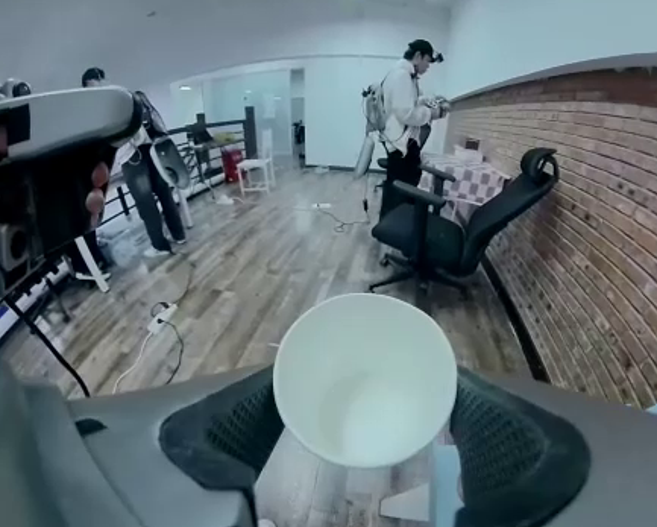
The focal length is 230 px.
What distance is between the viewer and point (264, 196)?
120.24 inches

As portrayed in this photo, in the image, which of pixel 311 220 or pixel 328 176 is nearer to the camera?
pixel 311 220

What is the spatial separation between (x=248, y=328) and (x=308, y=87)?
166.75 inches

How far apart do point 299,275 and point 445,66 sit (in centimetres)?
390.3

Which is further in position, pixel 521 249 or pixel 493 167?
pixel 493 167

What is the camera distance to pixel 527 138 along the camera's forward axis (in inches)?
39.90

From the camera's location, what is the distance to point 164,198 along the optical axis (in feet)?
5.919

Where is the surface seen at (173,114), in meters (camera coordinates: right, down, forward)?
(-3.559, -3.209, 4.176)

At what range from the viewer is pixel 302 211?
2.595 meters

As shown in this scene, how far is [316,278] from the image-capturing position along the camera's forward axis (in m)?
1.604

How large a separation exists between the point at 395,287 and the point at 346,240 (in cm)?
72.0

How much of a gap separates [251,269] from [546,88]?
2.307 meters

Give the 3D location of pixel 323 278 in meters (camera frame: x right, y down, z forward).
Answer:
(-0.033, 0.106, 1.600)

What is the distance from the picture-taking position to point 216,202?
9.682 ft

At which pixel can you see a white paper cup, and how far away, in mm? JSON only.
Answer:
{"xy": [364, 377], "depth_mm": 88}

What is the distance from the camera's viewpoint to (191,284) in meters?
1.580

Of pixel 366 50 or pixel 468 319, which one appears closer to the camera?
pixel 468 319

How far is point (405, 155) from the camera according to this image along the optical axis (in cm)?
154.8
